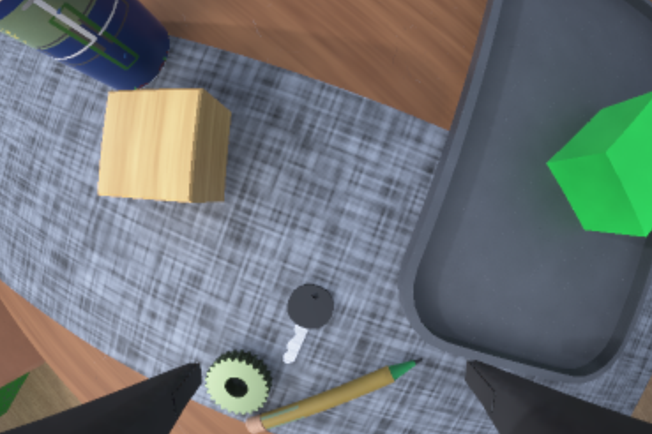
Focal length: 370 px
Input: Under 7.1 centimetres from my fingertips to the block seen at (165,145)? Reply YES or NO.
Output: NO
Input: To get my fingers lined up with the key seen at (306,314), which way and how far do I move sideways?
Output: For the key seen at (306,314): 1.5 centimetres left.
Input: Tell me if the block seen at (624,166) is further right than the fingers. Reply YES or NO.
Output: YES
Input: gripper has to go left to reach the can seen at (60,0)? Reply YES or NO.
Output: YES
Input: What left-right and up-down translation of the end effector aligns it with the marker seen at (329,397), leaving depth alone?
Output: Jog 0.2 centimetres left and 4.7 centimetres down.
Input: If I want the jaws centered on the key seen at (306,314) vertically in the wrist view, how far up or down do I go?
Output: 0.4 centimetres up relative to the gripper axis.
